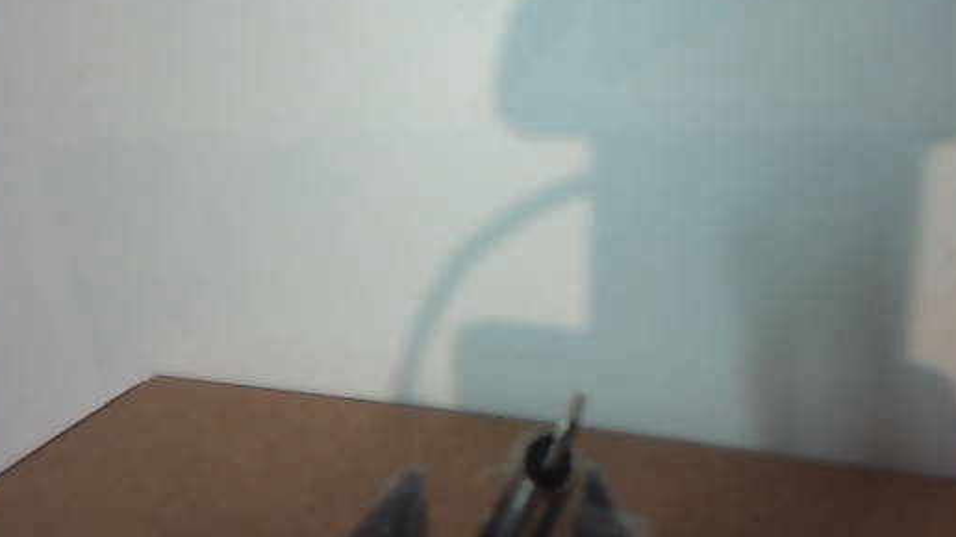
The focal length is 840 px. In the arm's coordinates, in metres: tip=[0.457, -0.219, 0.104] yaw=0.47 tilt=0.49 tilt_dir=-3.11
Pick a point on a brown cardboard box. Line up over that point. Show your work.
Brown cardboard box: at (199, 486)
Where the gripper would land: (691, 271)
Error right in the image ~ -0.080 m
Error up in the image ~ -0.045 m
Image right, in the arm's axes = (cos(yaw), sin(yaw)) = (cos(0.47), sin(0.47)) = (0.892, 0.453)
Image up, in the arm's axes = (-sin(yaw), cos(yaw)) = (-0.453, 0.892)
Move = error right * image right + error up * image up = -0.080 * (0.892, 0.453) + (-0.045) * (-0.453, 0.892) = (-0.051, -0.076) m
Goal = tip + move = (0.457, -0.219) + (-0.051, -0.076) = (0.406, -0.295) m
Length of the move = sqrt((-0.051)**2 + (-0.076)**2) = 0.092 m
Lined up before moving (within 0.02 m)? 0.092 >= 0.02, so no
